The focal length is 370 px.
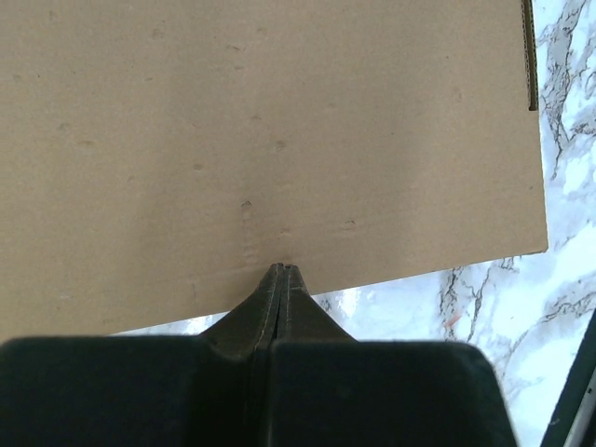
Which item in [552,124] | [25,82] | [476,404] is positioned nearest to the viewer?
[476,404]

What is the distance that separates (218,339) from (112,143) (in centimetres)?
10.0

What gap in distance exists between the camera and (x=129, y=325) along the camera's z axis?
0.146 m

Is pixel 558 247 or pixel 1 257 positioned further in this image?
pixel 558 247

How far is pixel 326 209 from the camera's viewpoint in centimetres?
14.8

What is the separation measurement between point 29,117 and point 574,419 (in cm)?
35.5

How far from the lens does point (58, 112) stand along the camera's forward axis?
135 mm

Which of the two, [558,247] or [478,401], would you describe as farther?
[558,247]

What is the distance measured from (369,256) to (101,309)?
11.0 centimetres

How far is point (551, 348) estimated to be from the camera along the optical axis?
236mm

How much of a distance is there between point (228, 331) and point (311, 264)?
2.84 inches

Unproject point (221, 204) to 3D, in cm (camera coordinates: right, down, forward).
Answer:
(-3.1, -0.9, 14.4)

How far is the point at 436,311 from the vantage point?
8.90 inches

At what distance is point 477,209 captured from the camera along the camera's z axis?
0.154 meters

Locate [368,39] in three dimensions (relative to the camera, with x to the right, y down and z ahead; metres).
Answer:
(0.027, -0.074, 0.143)

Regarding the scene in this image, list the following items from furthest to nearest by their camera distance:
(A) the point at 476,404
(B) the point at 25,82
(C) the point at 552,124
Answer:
(C) the point at 552,124 > (B) the point at 25,82 > (A) the point at 476,404

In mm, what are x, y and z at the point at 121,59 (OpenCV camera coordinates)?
(-67, -63, 135)

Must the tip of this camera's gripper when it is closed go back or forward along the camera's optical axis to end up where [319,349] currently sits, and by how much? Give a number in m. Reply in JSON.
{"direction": "back", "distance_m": 0.117}

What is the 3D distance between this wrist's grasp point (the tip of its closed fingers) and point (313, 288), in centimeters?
1.3

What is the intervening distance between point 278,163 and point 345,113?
0.109ft

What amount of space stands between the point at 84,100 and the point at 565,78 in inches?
10.06

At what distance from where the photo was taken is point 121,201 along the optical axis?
0.460 ft

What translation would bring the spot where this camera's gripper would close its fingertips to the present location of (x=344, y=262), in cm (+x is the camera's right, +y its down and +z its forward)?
(2.4, -0.5, 0.2)

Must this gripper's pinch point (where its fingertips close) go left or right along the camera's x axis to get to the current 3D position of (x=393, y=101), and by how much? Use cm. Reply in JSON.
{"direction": "right", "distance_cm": 4.4}

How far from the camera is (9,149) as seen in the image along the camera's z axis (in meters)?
0.135

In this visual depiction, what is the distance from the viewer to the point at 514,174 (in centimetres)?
15.4

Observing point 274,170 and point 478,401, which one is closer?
point 478,401
